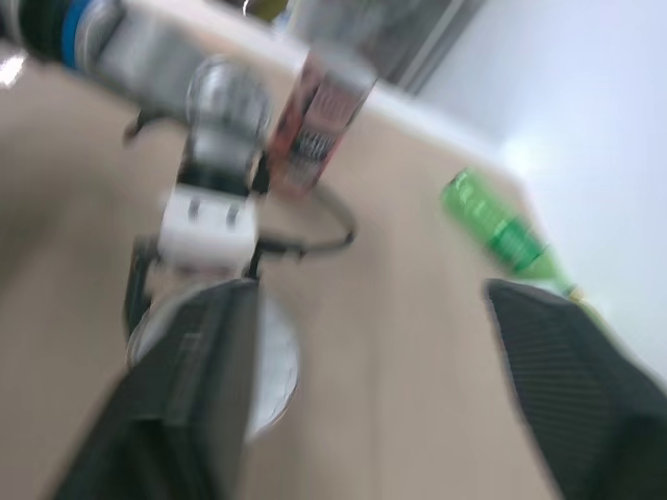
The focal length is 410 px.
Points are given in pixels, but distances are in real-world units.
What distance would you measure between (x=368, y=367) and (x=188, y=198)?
0.22m

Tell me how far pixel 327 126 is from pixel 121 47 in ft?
0.61

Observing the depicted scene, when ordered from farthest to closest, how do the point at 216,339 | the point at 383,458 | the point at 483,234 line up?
the point at 483,234 → the point at 383,458 → the point at 216,339

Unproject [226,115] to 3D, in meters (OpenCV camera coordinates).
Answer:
(-0.068, -0.085, 0.251)

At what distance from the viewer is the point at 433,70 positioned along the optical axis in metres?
1.20

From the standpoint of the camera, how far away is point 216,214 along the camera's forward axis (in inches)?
8.22

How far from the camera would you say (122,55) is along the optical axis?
0.25 meters

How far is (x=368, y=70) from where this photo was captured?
371 millimetres

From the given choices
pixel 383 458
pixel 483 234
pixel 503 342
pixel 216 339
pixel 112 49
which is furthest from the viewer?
pixel 483 234

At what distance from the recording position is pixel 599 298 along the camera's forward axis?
22.78 inches

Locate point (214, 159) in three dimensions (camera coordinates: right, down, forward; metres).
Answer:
(-0.075, -0.057, 0.251)

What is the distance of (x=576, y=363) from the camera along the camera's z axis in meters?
0.07

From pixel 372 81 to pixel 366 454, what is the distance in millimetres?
316

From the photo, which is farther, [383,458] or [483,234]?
[483,234]

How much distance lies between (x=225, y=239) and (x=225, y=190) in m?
0.06

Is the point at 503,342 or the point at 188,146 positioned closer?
the point at 503,342

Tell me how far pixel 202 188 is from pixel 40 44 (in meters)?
0.15

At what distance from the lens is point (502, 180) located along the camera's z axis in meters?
0.69

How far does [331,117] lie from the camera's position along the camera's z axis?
378 millimetres

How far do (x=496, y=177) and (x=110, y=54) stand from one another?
603 millimetres

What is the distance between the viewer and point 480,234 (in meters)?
0.55

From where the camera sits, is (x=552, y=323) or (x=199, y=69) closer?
(x=552, y=323)

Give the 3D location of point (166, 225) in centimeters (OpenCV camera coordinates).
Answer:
(-8.3, -1.3, 19.8)
